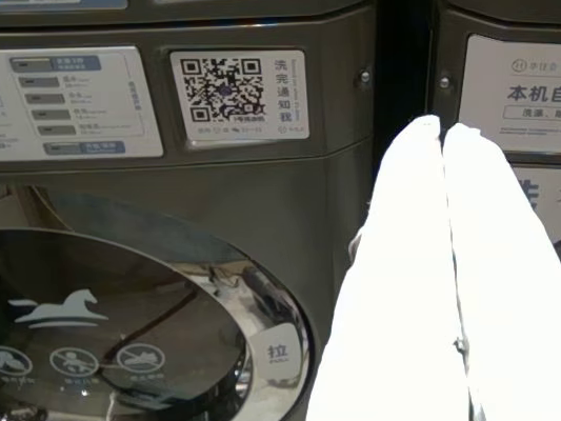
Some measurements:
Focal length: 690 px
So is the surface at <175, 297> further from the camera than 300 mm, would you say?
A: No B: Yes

B: Yes

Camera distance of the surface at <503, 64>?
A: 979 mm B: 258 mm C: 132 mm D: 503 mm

D: 503 mm

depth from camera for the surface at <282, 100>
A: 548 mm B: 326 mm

A: 548 mm

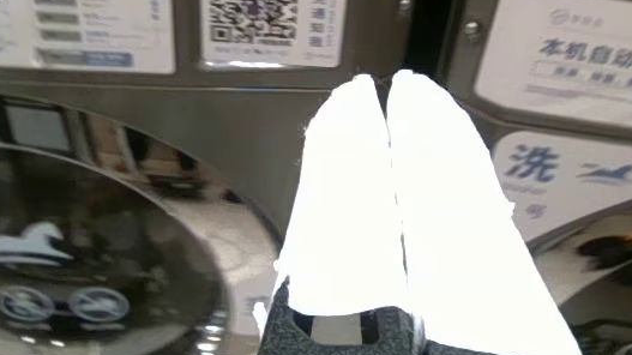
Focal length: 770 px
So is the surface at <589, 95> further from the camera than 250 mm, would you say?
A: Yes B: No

A: Yes

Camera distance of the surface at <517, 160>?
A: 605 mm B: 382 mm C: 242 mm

A: 605 mm

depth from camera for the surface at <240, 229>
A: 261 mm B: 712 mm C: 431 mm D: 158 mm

B: 712 mm

